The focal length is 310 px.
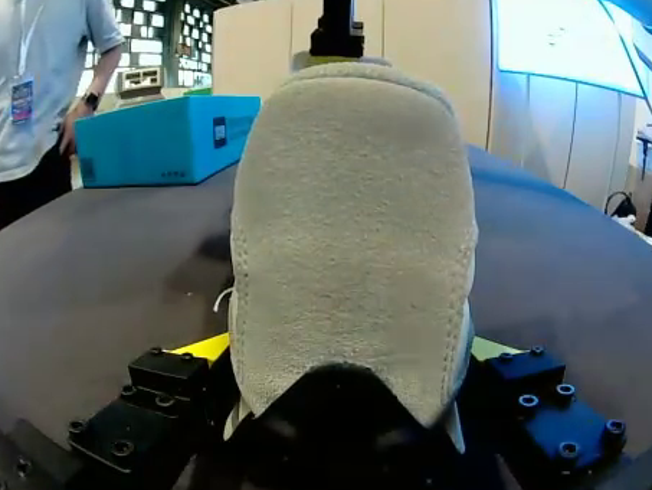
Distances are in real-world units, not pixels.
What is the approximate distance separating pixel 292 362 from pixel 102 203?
46.1 cm

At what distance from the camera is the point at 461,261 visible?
8.0 centimetres

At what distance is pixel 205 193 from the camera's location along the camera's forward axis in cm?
40.7

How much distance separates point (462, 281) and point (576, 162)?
2696mm

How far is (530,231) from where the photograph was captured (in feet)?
0.908

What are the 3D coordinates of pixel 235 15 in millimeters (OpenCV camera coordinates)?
(-880, -2054, 2104)

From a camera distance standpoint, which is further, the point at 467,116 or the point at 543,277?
the point at 467,116

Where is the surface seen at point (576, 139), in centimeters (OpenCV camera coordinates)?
(199.0, -80.5, 170.5)

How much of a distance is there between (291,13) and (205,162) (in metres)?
2.355

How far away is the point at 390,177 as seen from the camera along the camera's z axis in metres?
0.080

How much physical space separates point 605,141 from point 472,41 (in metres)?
1.422

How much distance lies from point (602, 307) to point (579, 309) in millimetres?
24

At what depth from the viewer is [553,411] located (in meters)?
0.056

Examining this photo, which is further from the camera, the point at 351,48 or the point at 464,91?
the point at 464,91

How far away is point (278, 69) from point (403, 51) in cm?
106.7

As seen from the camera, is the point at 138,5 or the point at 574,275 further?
the point at 138,5

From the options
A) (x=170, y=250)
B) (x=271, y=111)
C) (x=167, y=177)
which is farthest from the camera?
(x=167, y=177)

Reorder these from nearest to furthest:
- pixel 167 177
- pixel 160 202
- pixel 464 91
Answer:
pixel 160 202
pixel 167 177
pixel 464 91

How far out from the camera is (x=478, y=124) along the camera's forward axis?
1.869m

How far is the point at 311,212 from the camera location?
0.083 m

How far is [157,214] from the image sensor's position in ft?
1.101

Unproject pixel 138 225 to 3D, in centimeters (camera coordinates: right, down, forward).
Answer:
(-21.7, -1.8, 30.5)

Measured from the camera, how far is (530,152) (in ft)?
6.070
